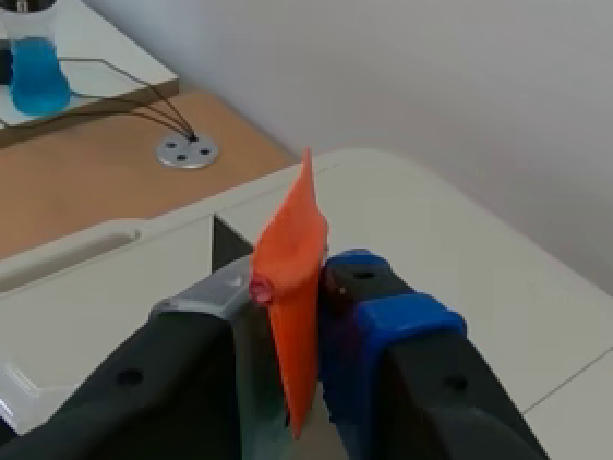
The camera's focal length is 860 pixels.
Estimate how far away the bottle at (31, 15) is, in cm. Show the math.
Real size ≈ 6.0 cm
Opposite edges: (2, 20), (56, 11)
Size in pixels = sqrt((56 - 2)^2 + (20 - 11)^2) = 55 px
Depth = focal length * real size / size in pixels = 860 * 6.0 / 55 = 93.8 cm
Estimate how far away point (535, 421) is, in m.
0.490
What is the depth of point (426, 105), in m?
0.850
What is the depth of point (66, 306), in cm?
51.5
